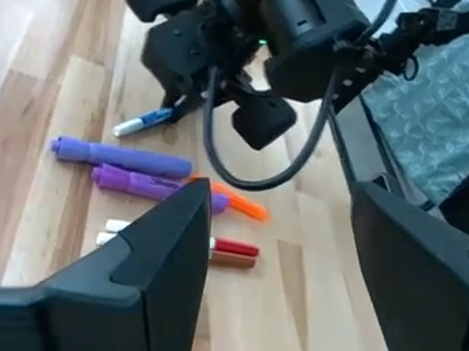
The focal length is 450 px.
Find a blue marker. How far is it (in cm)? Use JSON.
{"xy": [147, 121], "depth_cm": 42.1}
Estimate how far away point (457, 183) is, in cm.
225.3
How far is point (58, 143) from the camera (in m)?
0.346
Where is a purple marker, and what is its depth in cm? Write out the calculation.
Pixel: (154, 163)
Opposite edges: (51, 146), (191, 169)
Apparent span = sqrt((191 - 51)**2 + (169 - 146)**2) = 142 px
True span ~ 12.1 cm
Distance = focal length * true span / apparent span = 450 * 12.1 / 142 = 38.3 cm
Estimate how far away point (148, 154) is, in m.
0.389
